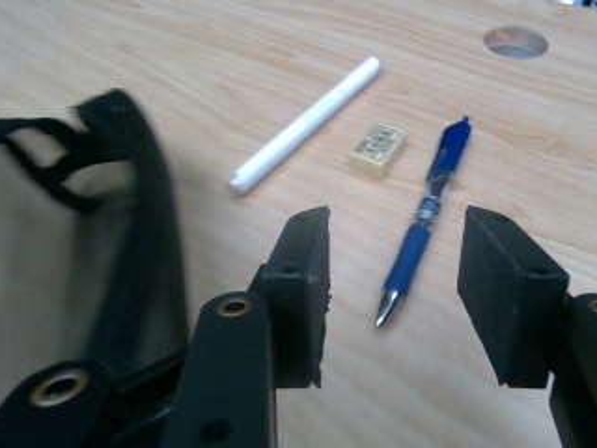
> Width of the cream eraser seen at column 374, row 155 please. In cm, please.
2.2 cm
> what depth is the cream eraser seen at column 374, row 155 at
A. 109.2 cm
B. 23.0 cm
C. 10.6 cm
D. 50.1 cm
B. 23.0 cm
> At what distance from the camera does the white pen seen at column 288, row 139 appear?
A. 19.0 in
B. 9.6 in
B. 9.6 in
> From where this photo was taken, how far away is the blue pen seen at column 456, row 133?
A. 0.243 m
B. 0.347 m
A. 0.243 m
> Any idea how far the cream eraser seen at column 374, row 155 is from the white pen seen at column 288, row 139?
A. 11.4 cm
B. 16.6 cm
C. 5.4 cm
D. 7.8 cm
C. 5.4 cm
